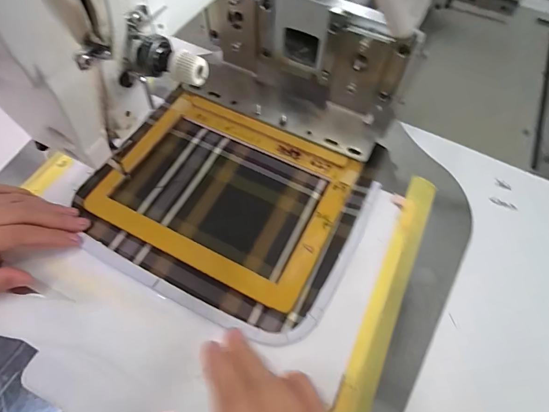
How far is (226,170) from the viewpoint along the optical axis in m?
0.344

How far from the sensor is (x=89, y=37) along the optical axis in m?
0.181

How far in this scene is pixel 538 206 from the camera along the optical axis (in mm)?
338

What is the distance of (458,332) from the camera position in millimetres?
274

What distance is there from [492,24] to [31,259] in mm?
586

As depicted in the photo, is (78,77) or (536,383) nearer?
(78,77)

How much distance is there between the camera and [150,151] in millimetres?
353

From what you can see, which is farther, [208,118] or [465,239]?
[208,118]

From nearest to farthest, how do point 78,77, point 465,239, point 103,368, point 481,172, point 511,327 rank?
point 78,77 → point 103,368 → point 511,327 → point 465,239 → point 481,172

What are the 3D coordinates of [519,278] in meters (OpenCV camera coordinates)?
(0.216, 0.064, 0.301)

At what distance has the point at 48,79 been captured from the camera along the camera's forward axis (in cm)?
16.6

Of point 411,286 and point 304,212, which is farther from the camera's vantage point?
point 304,212

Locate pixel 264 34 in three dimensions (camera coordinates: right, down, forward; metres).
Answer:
(-0.010, -0.176, 0.351)

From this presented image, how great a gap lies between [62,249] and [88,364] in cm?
10.1

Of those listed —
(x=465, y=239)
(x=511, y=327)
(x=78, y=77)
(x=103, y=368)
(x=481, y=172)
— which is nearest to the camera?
(x=78, y=77)

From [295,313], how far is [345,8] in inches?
10.51

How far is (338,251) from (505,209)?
6.92 inches

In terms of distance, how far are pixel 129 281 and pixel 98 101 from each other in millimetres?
147

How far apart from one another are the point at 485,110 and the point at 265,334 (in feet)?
1.166

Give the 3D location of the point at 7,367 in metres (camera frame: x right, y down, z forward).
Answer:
(-0.199, 0.120, 0.252)

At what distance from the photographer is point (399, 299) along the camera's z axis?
286 mm

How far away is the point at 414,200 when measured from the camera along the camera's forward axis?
0.332 meters

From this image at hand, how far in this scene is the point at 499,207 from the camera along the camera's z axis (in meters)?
0.335
